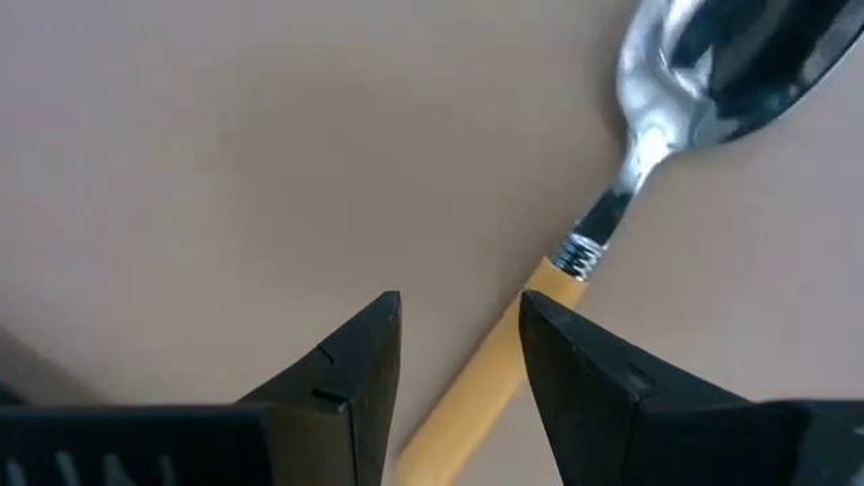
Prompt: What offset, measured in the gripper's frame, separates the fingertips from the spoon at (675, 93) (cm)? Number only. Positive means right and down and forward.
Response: [+5.4, -5.1, +2.6]

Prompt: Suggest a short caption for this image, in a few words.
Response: Spoon between black gripper jaws

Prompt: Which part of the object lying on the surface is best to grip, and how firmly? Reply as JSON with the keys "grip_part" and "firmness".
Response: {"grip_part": "handle", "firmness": "moderate"}

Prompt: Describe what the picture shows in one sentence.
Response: A shiny metal spoon with a yellow-orange handle lies on a plain beige surface, with two black gripper fingers in the foreground.

